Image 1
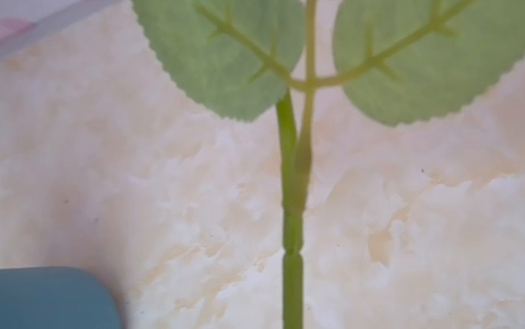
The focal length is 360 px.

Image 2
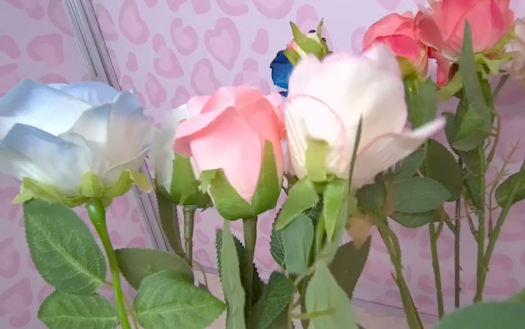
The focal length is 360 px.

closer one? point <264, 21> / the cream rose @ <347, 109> cream rose @ <347, 109>
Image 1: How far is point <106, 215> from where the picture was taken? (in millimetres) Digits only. 283
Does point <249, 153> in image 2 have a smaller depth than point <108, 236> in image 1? yes
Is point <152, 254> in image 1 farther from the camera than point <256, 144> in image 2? yes
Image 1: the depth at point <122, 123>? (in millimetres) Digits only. 299
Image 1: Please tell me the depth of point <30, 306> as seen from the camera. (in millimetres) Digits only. 198
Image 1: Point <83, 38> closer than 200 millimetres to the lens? no
